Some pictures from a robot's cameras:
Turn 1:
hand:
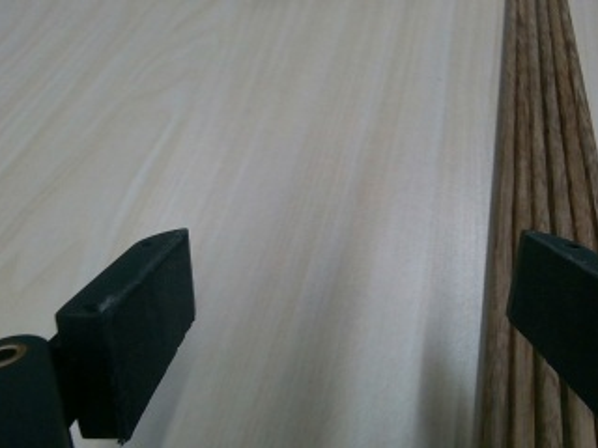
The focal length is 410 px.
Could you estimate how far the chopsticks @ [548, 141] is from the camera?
16.4 cm
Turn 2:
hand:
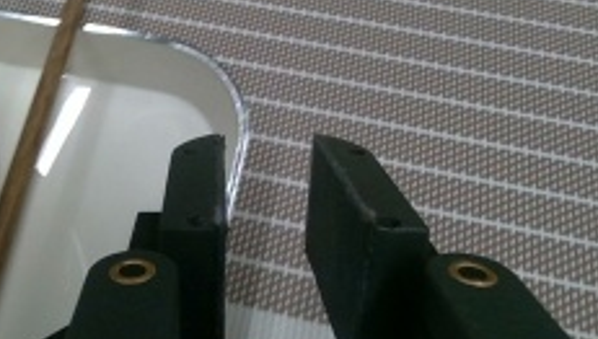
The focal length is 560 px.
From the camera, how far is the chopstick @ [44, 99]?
16.4 cm
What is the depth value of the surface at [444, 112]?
18.1 cm
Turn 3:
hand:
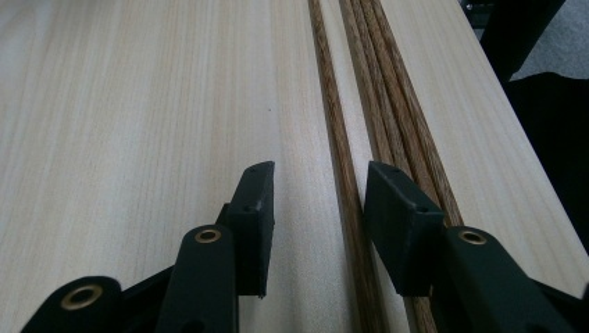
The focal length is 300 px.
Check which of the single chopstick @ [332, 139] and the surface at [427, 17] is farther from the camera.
The surface at [427, 17]
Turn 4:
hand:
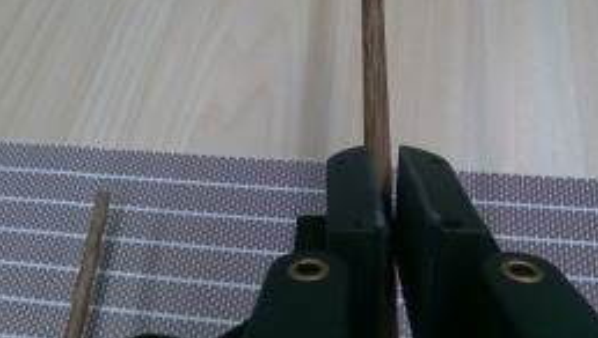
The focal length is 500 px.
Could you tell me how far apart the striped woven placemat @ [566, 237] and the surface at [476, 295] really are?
12.1 cm
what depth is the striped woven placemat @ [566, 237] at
17.1 cm
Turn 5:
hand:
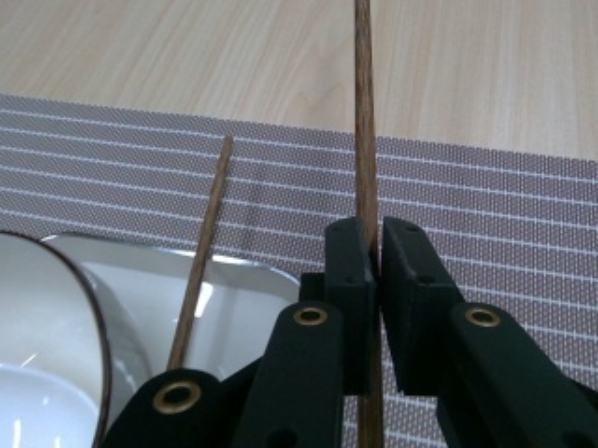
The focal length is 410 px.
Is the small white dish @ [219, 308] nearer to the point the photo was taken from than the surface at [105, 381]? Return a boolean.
False
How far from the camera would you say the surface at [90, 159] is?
24.0 cm
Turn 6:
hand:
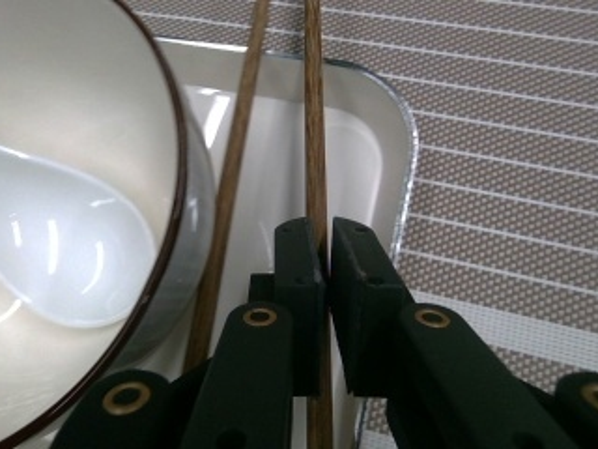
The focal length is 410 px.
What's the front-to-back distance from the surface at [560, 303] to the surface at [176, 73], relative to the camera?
2.6 cm
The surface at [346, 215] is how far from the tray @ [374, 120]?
3.5 cm
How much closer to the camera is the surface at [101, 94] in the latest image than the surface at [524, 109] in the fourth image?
7.4 cm
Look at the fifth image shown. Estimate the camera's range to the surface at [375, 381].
8.2 cm
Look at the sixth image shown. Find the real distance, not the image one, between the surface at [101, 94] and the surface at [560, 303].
15.6 cm
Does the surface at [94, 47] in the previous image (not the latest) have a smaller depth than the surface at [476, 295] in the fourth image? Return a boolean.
False
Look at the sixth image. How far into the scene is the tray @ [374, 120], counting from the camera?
14.2 cm
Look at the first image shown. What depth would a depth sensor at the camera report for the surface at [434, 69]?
19.6 cm
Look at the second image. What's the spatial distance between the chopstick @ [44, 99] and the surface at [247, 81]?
6.4 cm
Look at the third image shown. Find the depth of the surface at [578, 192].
15.5 cm
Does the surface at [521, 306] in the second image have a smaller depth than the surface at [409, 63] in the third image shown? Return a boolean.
True
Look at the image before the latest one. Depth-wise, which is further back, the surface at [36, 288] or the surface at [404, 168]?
The surface at [404, 168]
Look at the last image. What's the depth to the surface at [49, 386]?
11.6 cm
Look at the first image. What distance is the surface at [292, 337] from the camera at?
13.4 cm
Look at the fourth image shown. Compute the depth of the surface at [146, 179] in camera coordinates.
20.7 cm
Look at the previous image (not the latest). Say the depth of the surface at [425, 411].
15.6 cm
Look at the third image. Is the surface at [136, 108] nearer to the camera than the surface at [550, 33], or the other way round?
The surface at [136, 108]
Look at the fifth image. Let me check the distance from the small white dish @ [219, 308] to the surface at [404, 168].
11.3 cm
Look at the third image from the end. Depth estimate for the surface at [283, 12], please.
23.6 cm
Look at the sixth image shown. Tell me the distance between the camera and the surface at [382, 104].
13.5 cm
